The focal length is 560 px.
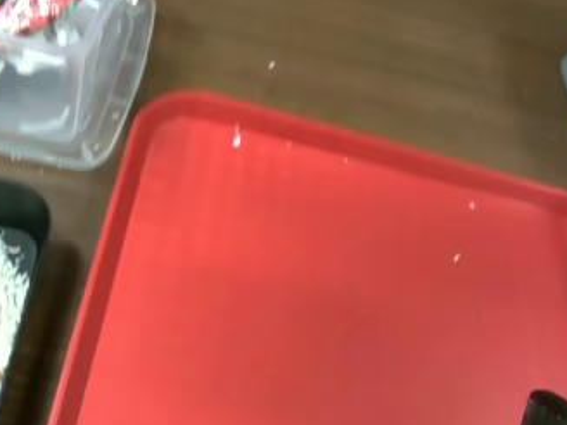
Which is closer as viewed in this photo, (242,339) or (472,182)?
(242,339)

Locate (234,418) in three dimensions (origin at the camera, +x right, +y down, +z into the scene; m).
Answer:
(-0.029, 0.119, 0.321)

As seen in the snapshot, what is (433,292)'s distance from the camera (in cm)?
40.8

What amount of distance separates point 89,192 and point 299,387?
0.609ft

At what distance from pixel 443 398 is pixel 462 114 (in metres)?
0.264

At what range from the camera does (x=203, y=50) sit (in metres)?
0.464

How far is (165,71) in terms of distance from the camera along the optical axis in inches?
17.36

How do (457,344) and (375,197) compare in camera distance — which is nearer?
(457,344)

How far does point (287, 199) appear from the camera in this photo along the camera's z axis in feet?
1.348

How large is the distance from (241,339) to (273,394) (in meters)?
0.039

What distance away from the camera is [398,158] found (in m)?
0.458

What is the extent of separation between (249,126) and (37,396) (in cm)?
24.1

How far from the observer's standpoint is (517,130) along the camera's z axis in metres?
0.530

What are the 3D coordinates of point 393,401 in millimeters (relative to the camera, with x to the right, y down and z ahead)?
(69, 120, 356)

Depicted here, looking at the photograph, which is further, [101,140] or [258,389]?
[101,140]

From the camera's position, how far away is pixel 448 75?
0.542 metres

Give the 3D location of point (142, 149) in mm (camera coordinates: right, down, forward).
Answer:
(-99, -44, 389)

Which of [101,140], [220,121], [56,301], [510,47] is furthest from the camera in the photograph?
[510,47]

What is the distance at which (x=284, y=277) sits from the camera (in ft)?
1.238

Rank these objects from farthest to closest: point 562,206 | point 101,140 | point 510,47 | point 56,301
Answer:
point 510,47 > point 562,206 > point 101,140 > point 56,301

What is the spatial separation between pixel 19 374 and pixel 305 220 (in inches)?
8.26

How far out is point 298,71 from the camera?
484mm

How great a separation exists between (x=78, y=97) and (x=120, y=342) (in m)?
0.147
